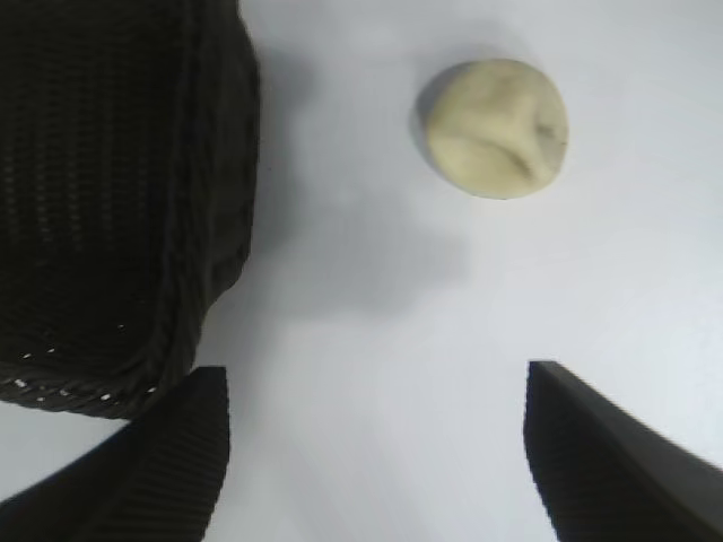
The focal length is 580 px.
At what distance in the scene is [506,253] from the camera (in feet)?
0.908

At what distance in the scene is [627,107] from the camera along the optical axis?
0.876 feet

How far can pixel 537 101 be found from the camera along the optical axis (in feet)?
0.768

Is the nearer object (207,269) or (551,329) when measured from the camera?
(207,269)

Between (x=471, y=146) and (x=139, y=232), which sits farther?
(x=139, y=232)

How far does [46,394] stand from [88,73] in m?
0.189

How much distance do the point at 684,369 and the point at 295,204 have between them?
198 mm

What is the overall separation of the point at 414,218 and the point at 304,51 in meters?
0.100

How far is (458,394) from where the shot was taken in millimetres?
282

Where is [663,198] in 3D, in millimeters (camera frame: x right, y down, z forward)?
(135, -27, 265)

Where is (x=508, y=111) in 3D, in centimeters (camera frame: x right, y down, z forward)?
(5.7, -5.9, 23.1)

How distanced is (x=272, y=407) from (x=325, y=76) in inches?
6.74

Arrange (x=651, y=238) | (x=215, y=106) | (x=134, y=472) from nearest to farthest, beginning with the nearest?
(x=134, y=472)
(x=215, y=106)
(x=651, y=238)

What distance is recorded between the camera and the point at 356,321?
0.954 feet

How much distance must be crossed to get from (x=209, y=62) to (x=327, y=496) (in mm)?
215

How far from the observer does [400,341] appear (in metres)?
0.287

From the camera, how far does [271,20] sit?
293mm

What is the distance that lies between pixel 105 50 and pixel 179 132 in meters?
0.170

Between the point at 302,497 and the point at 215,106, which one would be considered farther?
the point at 302,497

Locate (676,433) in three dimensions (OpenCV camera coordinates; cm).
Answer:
(14.1, 7.9, 26.5)

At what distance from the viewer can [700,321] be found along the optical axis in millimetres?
263

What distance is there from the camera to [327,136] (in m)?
0.290

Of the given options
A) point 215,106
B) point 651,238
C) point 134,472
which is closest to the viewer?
point 134,472
